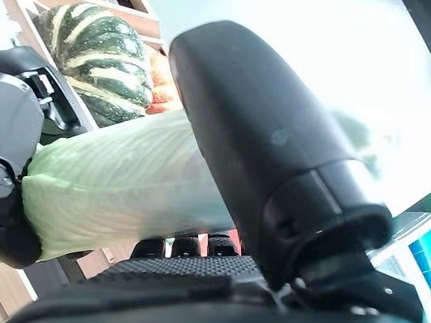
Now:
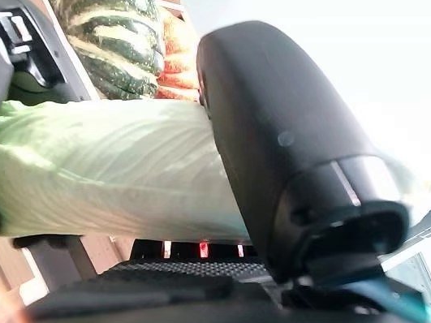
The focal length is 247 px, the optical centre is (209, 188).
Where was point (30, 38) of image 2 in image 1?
[53, 91]
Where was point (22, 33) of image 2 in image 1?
[47, 87]
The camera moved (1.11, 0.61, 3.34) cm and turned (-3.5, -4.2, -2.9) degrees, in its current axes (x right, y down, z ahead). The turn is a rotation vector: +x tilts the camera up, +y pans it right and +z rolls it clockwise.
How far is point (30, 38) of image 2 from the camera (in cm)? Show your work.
Match in image 1: (53, 91)
Lens distortion: small
Without the rotation = (53, 91) rotated by (3.5, 4.2, 2.9) degrees = (79, 70)
Disparity in x = 79 - 30 = 49 px
Pixels from centre = 79 - 209 = -130 px
Depth = (focal length * move right - pixels from centre * move ahead) / disparity = (247 * 1.11 - (-130) * 3.34) / 49 = (274.17 - (-434.2)) / 49 = 708.37 / 49 = 14.5 cm
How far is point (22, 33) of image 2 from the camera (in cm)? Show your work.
Match in image 1: (47, 87)
Lens distortion: small
Without the rotation = (47, 87) rotated by (3.5, 4.2, 2.9) degrees = (73, 66)
Disparity in x = 73 - 22 = 51 px
Pixels from centre = 73 - 209 = -136 px
Depth = (focal length * move right - pixels from centre * move ahead) / disparity = (247 * 1.11 - (-136) * 3.34) / 51 = (274.17 - (-454.24)) / 51 = 728.41 / 51 = 14.3 cm
